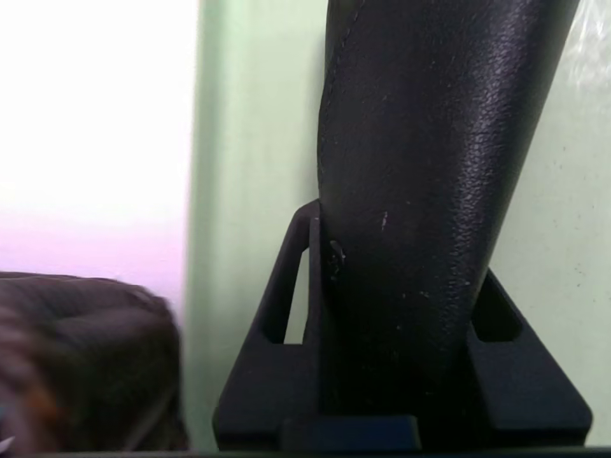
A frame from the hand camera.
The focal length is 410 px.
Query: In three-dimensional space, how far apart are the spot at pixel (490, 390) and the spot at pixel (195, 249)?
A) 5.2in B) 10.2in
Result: A)
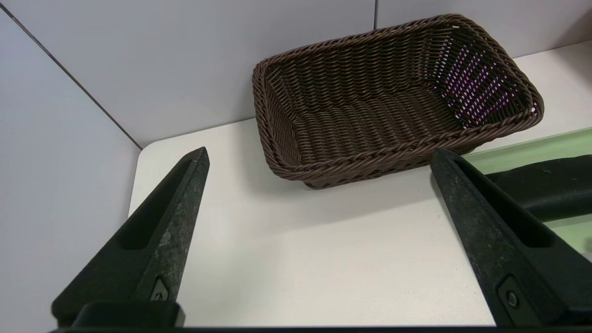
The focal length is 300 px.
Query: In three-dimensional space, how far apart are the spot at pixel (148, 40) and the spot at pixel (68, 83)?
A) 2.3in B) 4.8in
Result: B)
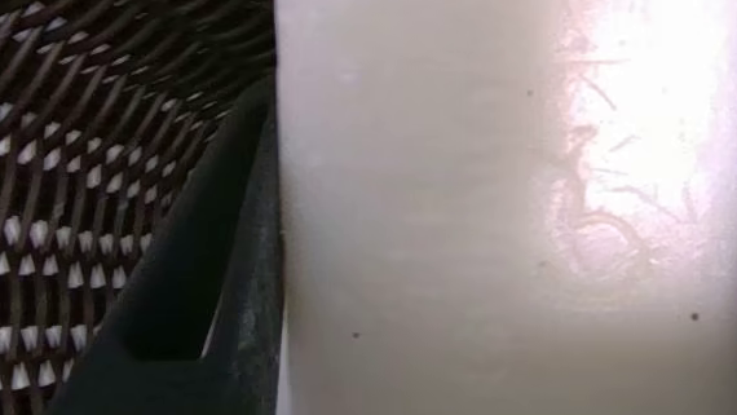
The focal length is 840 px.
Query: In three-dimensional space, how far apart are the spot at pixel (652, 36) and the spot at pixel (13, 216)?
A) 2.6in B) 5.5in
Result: B)
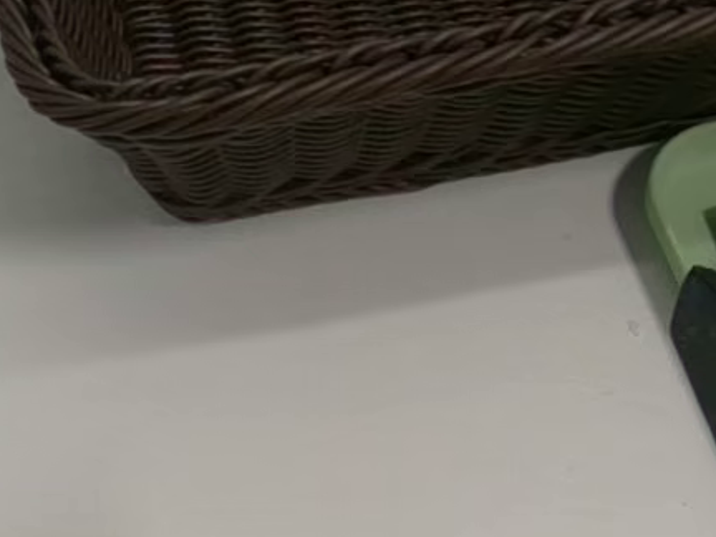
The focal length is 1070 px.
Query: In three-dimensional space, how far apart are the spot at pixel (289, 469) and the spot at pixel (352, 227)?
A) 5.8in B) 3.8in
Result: B)
